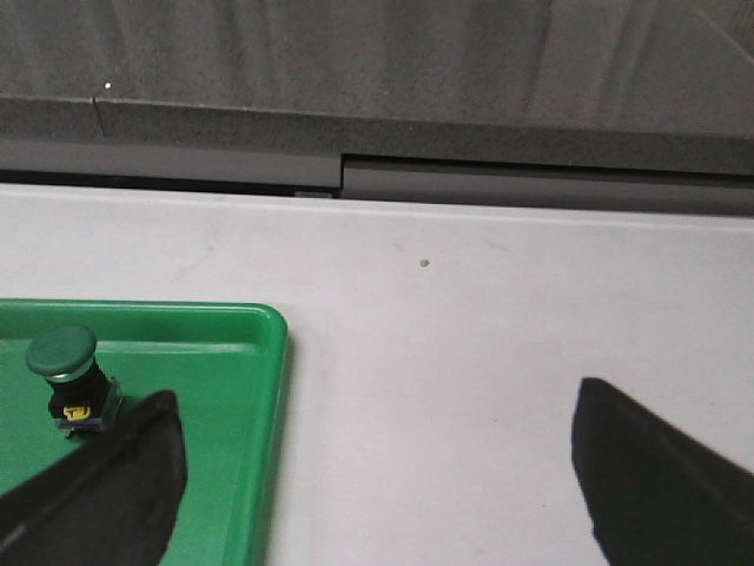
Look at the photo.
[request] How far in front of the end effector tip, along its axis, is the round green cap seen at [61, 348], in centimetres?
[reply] 20.8 centimetres
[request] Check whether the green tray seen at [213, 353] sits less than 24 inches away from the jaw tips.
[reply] yes
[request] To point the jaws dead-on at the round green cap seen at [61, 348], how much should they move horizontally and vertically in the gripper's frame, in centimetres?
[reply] 18.8 centimetres left, 9.4 centimetres down
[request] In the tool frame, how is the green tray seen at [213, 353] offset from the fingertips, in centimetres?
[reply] 12.7 centimetres left, 14.5 centimetres down, 29.6 centimetres forward
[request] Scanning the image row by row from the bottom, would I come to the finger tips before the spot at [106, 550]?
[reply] no
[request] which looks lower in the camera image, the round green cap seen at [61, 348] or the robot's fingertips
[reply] the robot's fingertips
